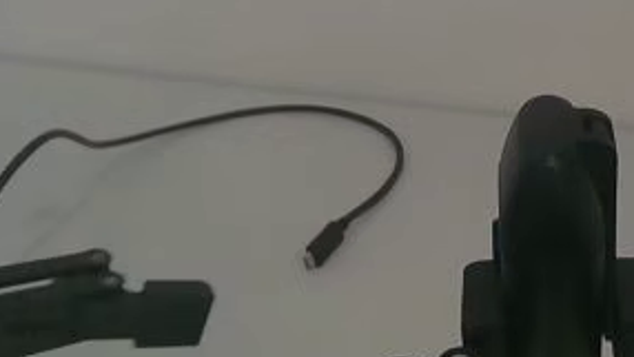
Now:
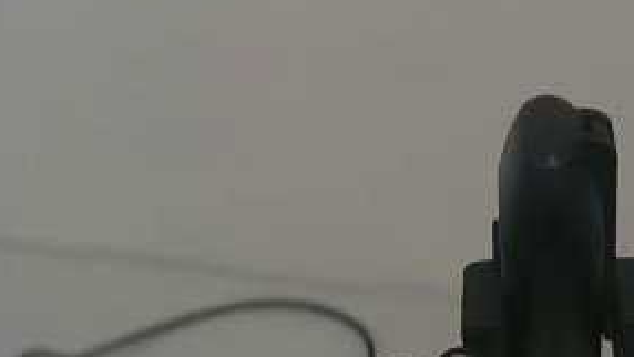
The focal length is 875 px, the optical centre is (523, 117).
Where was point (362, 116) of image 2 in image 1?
out of view
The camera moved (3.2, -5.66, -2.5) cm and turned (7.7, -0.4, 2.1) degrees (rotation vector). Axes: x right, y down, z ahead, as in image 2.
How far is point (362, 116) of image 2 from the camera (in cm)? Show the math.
Same point in image 1: out of view, so can't triangulate
Depth ≈ 63.8 cm
